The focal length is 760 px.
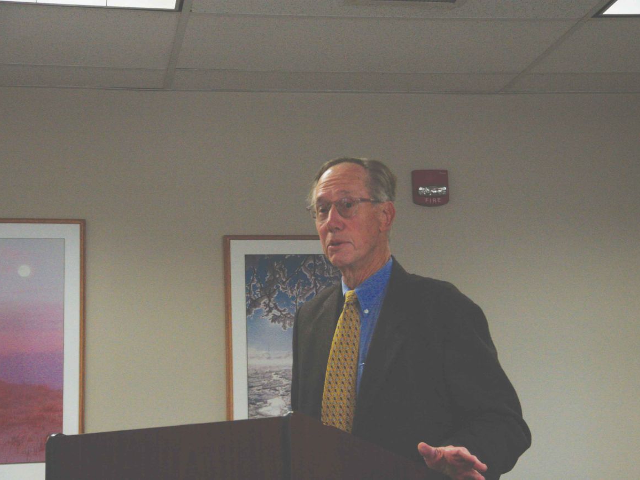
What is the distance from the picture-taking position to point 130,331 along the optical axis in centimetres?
314

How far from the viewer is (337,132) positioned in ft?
11.3

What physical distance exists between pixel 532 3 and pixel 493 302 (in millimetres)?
1350

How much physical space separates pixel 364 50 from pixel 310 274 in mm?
964

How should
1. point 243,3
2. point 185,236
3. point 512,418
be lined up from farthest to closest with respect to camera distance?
point 185,236 > point 243,3 > point 512,418

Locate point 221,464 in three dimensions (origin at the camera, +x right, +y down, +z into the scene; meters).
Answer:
(-0.13, 0.28, 0.97)

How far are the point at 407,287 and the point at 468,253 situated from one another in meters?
1.88

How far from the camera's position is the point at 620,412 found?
3406mm

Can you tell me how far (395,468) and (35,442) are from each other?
2.32m

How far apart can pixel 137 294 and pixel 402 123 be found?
4.62 ft

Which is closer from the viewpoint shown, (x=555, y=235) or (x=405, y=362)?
(x=405, y=362)

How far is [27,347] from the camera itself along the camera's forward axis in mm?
3035

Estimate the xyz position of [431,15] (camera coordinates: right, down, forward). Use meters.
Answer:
(0.40, -0.80, 2.70)

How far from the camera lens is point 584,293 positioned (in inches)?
137

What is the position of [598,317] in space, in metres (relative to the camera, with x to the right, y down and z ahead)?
(1.27, 0.36, 3.47)

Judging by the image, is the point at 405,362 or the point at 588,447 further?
the point at 588,447

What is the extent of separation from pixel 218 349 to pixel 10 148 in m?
1.21

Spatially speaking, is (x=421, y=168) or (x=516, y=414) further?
(x=421, y=168)

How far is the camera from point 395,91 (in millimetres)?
3495

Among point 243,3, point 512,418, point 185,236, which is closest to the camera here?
point 512,418

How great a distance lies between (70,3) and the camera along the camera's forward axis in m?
2.55

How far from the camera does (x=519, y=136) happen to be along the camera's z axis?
3.56 metres

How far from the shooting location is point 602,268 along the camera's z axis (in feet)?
11.5
